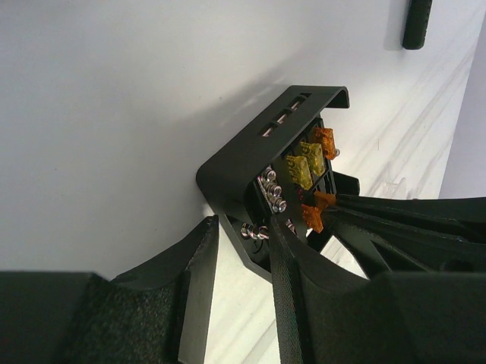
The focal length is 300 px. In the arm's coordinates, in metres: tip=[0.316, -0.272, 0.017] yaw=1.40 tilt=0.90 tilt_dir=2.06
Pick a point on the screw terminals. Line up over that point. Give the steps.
Screw terminals: at (271, 191)
Where the gripper would land: (230, 218)
Gap right in the image ≈ 0.014 m
Gap up in the image ≈ 0.016 m
Image right, in the arm's axes = (cos(yaw), sin(yaw)) = (cos(1.40), sin(1.40)) = (0.170, 0.985)
Image up, in the arm's axes = (-sin(yaw), cos(yaw)) = (-0.985, 0.170)
Move = gap right × image right + gap up × image up = 0.014 × (0.170, 0.985) + 0.016 × (-0.985, 0.170) = (-0.013, 0.017) m
Target = tip + move = (0.316, -0.272) + (-0.013, 0.017) = (0.303, -0.255) m
Distance to move = √((-0.013)² + 0.017²) = 0.021 m
Lined up before moving (within 0.02 m)? 0.021 ≥ 0.02, so no
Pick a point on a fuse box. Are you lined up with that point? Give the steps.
Fuse box: at (243, 151)
Where the gripper would land: (230, 218)
Gap right in the image ≈ 0.006 m
Gap up in the image ≈ 0.035 m
Image right, in the arm's axes = (cos(yaw), sin(yaw)) = (cos(1.40), sin(1.40)) = (0.170, 0.985)
Image up, in the arm's axes = (-sin(yaw), cos(yaw)) = (-0.985, 0.170)
Move = gap right × image right + gap up × image up = 0.006 × (0.170, 0.985) + 0.035 × (-0.985, 0.170) = (-0.033, 0.012) m
Target = tip + move = (0.316, -0.272) + (-0.033, 0.012) = (0.283, -0.260) m
Distance to move = √((-0.033)² + 0.012²) = 0.035 m
Lined up (within 0.02 m)? 0.035 ≥ 0.02, so no
